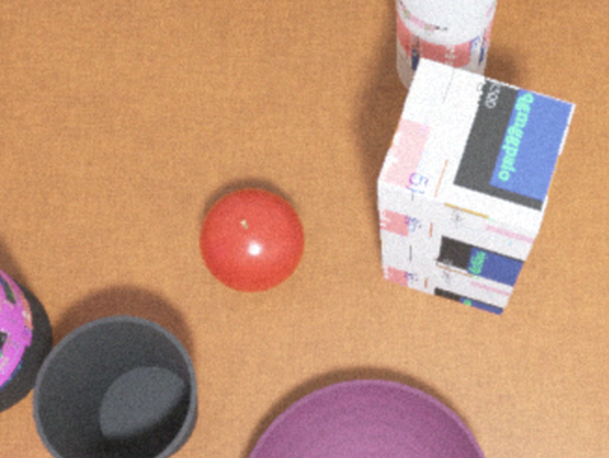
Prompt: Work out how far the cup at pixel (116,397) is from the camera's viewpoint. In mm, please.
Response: 687 mm

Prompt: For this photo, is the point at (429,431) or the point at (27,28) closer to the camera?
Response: the point at (429,431)

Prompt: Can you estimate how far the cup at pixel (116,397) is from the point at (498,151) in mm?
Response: 303 mm

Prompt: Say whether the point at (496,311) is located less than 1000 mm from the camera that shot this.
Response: yes

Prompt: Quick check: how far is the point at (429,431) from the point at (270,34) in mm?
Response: 289 mm

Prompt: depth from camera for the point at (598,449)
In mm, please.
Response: 655 mm

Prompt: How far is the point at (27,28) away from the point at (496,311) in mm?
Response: 370 mm

